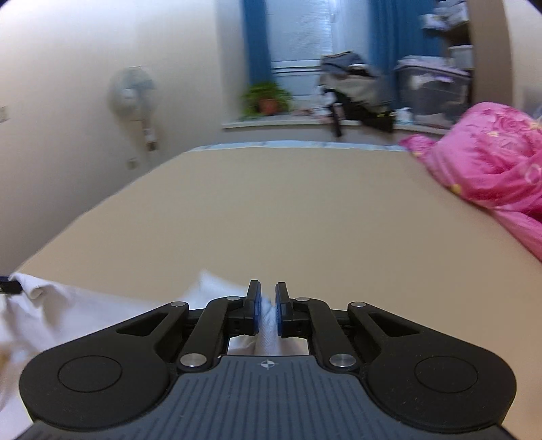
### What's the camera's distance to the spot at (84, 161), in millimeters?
It's 1358 mm away.

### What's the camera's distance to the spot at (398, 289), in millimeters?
It's 357 mm away.

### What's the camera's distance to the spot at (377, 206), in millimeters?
It's 590 mm away.

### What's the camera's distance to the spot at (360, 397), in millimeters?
It's 44 mm away.

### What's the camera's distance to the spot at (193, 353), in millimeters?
It's 61 mm away.

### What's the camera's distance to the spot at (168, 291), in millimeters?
It's 396 mm away.

